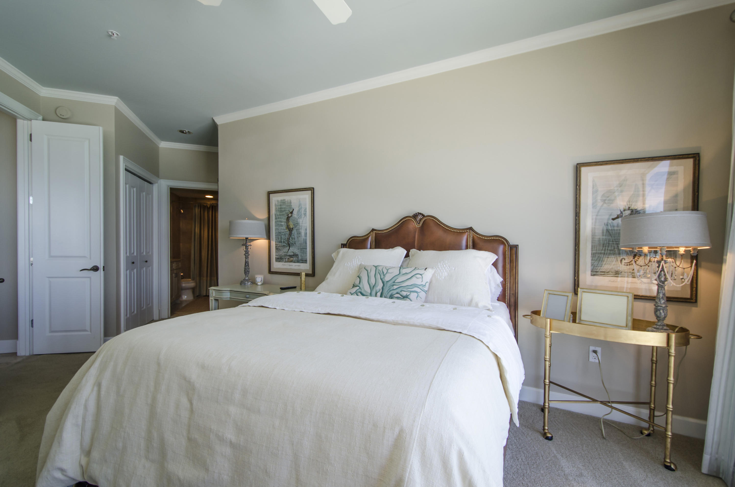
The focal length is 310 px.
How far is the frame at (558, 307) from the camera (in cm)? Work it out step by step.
Edges: (542, 303), (571, 307)
Real size: about 18.9 cm
Apparent size = sqrt((571 - 542)^2 + (307 - 303)^2) = 29 px
Distance from the camera = focal length * real size / apparent size = 310 * 18.9 / 29 = 202.0 cm
